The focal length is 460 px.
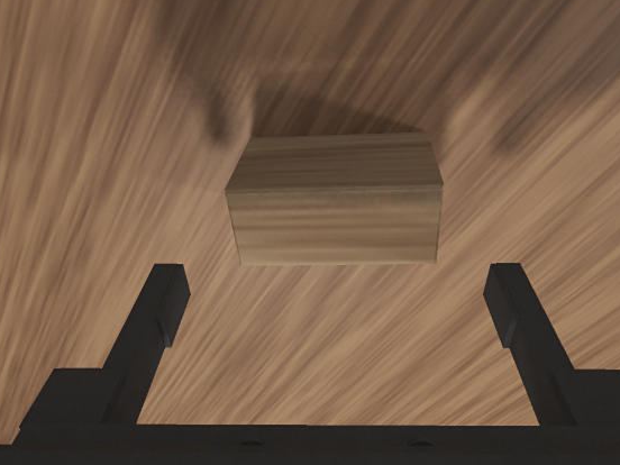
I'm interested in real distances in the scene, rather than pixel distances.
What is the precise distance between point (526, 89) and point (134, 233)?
17.9cm

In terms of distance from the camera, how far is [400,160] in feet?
0.530

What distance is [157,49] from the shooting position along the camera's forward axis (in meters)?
0.174

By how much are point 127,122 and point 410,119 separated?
0.372 ft

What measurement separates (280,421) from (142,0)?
0.808 feet

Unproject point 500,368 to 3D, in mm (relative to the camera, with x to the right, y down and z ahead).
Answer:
(107, 76, 254)

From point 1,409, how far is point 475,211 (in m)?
0.327

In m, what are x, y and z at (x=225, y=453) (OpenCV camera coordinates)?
(-0.016, 0.042, 0.088)

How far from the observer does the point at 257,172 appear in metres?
0.162

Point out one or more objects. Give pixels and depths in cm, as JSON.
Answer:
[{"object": "block", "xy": [336, 200], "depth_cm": 15.0}]

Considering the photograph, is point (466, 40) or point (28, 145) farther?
point (28, 145)

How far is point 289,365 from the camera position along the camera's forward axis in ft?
0.875

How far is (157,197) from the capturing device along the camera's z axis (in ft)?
0.688

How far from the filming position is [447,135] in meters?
0.182

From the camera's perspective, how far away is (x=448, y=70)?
16.8 centimetres

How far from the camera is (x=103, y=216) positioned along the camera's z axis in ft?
0.716
